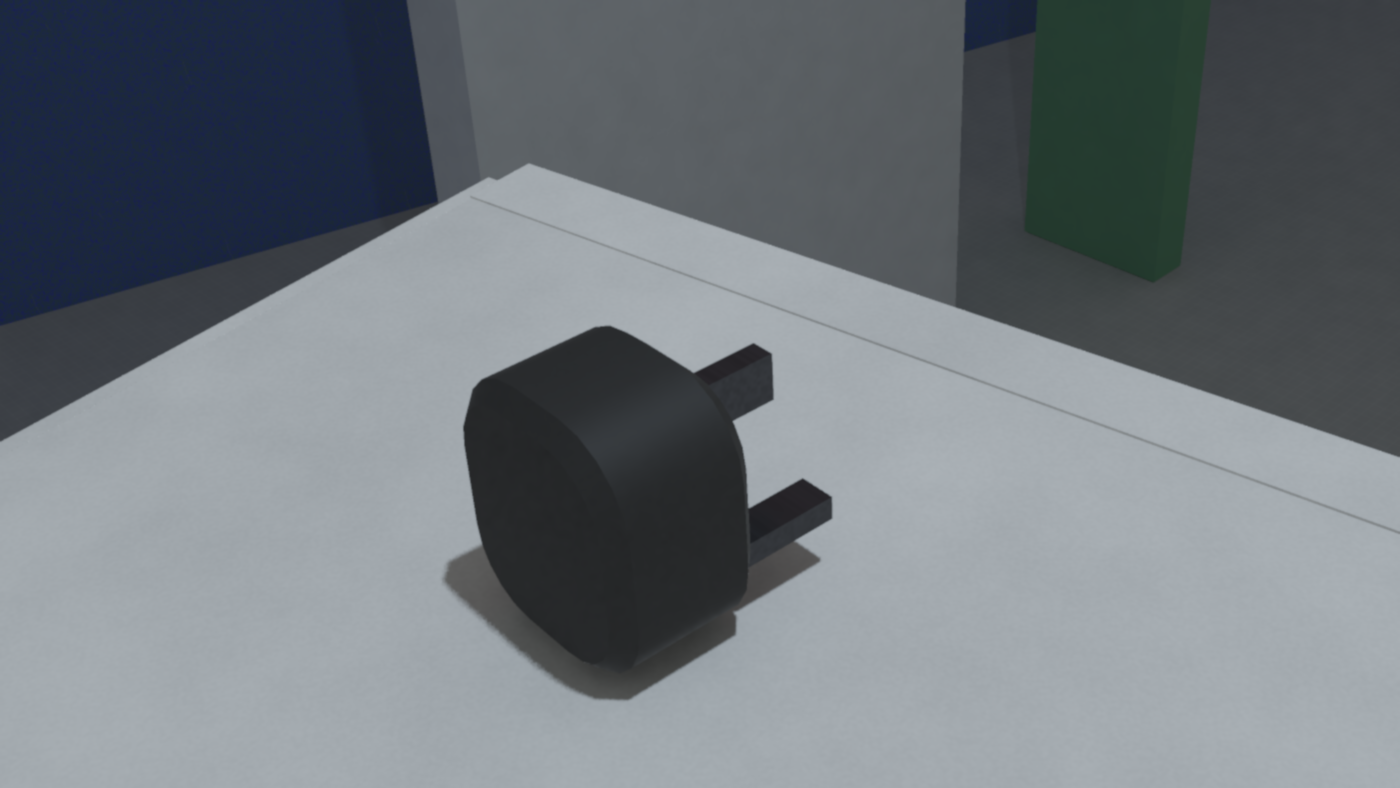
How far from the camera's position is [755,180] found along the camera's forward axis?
2315 mm

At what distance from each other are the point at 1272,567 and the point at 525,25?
5.818ft

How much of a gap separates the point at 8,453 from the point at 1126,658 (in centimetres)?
18.6

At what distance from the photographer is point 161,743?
232mm

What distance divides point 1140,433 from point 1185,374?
2479mm

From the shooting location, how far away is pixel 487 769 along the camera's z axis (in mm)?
225

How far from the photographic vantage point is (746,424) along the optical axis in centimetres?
28.7

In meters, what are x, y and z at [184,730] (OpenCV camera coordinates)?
(-0.070, 0.046, 0.234)

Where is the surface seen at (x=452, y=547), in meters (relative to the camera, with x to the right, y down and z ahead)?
(-0.038, 0.024, 0.264)

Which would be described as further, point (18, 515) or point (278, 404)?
point (278, 404)

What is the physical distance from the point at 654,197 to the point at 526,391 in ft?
6.51

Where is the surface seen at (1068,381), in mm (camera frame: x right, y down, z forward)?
(62, -2, 291)

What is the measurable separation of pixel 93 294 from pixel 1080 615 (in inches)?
119.04

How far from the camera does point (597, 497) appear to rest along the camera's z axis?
21.5 cm

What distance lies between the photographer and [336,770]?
8.91 inches

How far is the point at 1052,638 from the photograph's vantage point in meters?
0.24

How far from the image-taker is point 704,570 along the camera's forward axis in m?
0.23

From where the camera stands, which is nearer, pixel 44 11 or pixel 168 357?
pixel 168 357

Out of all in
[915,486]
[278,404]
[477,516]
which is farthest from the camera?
[278,404]

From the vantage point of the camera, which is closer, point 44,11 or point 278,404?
point 278,404

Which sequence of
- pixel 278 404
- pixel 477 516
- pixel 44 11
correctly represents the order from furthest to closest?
pixel 44 11 → pixel 278 404 → pixel 477 516

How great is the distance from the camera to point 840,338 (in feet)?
1.01

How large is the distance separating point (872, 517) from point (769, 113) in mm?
2057
